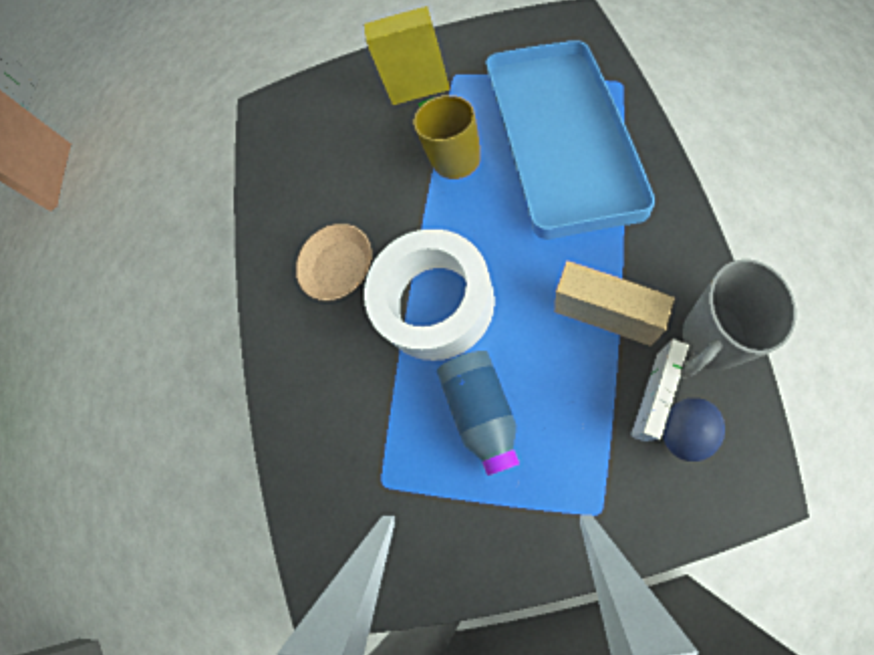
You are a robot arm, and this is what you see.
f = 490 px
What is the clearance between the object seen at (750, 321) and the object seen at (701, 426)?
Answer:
0.018 m
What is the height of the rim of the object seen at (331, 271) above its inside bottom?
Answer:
0.016 m
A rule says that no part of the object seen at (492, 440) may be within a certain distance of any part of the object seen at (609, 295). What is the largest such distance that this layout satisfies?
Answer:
0.075 m
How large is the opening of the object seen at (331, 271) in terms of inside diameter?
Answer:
0.083 m
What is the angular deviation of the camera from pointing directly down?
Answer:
20 degrees
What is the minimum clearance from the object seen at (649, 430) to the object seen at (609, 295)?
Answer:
0.010 m
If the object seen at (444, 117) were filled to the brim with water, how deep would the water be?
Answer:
0.073 m
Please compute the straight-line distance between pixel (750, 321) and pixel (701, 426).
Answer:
0.128 m
